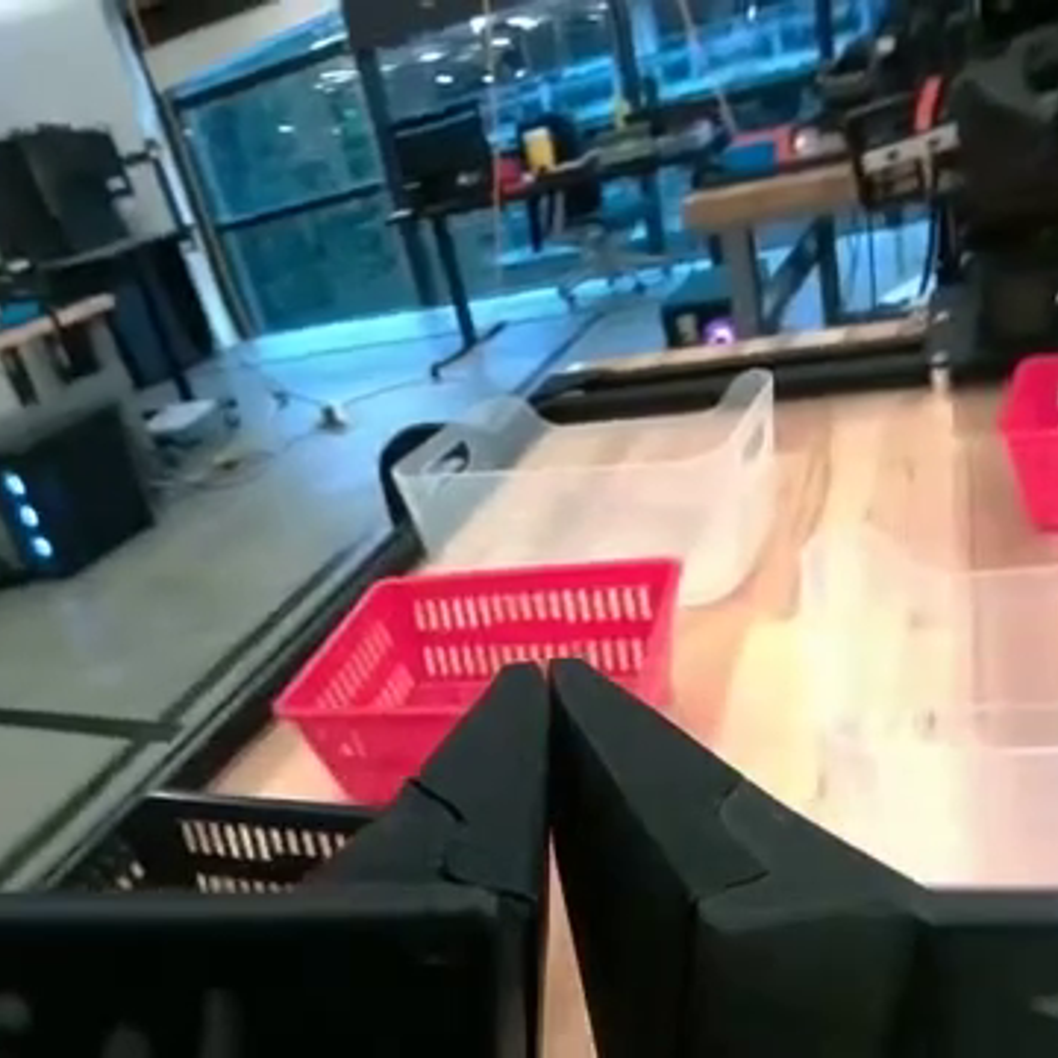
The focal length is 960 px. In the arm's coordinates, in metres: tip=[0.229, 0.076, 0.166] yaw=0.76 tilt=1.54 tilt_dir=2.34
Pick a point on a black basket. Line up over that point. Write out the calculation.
Black basket: at (192, 841)
Where the gripper would land: below the picture
Error right in the picture ≈ -0.148 m
Error up in the picture ≈ 0.196 m
Picture right, in the arm's axes = (cos(yaw), sin(yaw)) = (cos(0.76), sin(0.76)) = (0.725, 0.689)
Picture up, in the arm's axes = (-sin(yaw), cos(yaw)) = (-0.689, 0.725)
Move = error right · picture right + error up · picture up = -0.148 · (0.725, 0.689) + 0.196 · (-0.689, 0.725) = (-0.242, 0.040) m
Goal = tip + move = (0.229, 0.076) + (-0.242, 0.040) = (-0.013, 0.116) m
Distance to move = √((-0.242)² + 0.040²) = 0.245 m
Already lined up (within 0.02 m)? 0.245 ≥ 0.02, so no
